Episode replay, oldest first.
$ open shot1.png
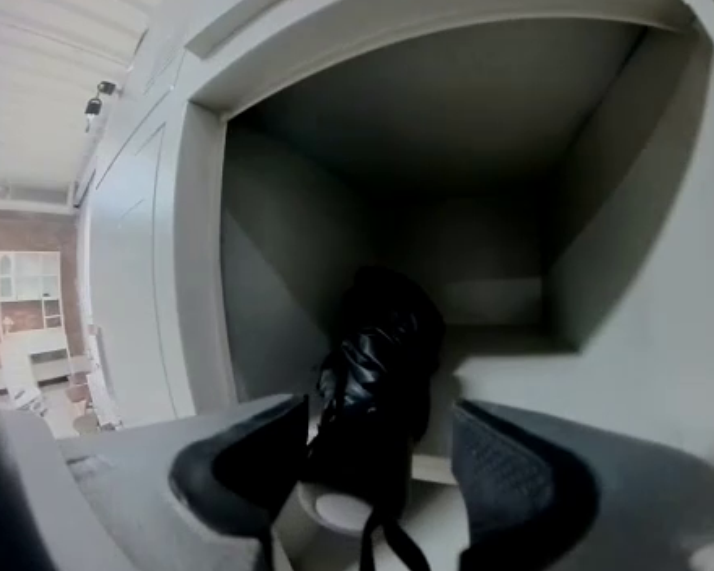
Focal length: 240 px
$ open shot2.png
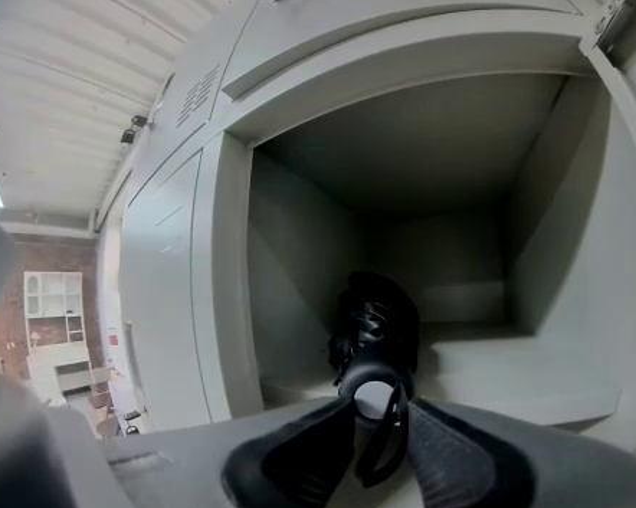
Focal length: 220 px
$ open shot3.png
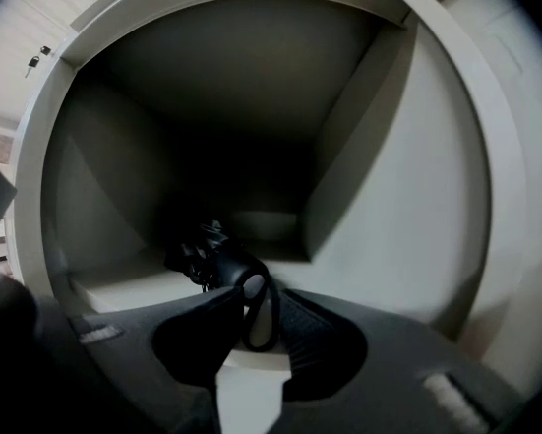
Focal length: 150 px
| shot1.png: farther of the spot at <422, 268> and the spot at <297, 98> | spot at <422, 268> |
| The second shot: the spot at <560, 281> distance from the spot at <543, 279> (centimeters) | 4.7 |
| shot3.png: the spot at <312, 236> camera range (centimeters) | 26.4 |
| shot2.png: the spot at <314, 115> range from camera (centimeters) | 14.6 |
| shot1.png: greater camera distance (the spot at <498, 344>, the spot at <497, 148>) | spot at <498, 344> |
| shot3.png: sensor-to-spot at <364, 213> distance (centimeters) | 11.7 |
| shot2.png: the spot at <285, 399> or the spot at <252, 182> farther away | spot at <252, 182> |
